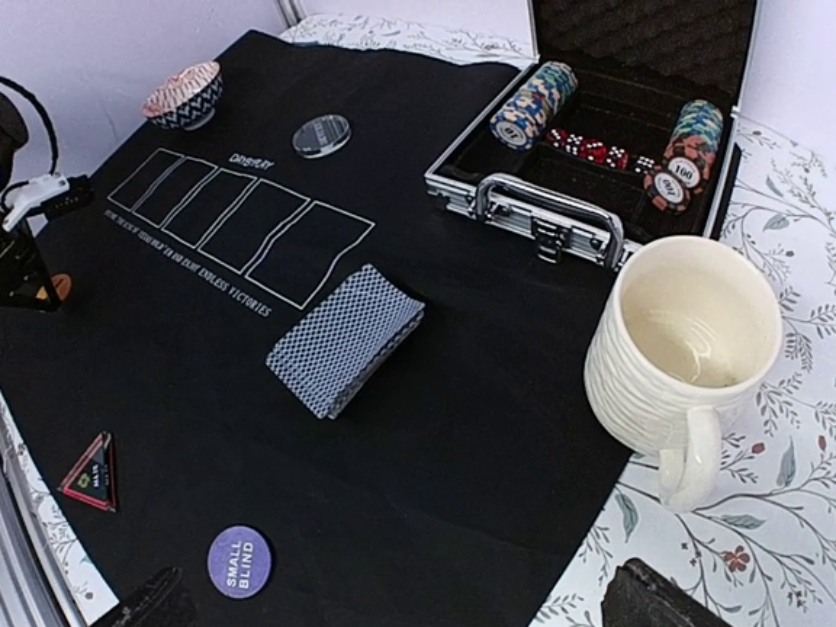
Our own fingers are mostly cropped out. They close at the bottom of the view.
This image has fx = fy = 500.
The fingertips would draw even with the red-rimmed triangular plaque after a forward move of 198 mm.
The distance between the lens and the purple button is 281 mm.
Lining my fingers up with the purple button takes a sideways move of 98 mm to the left.
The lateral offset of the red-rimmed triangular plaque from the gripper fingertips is 244 mm to the left.
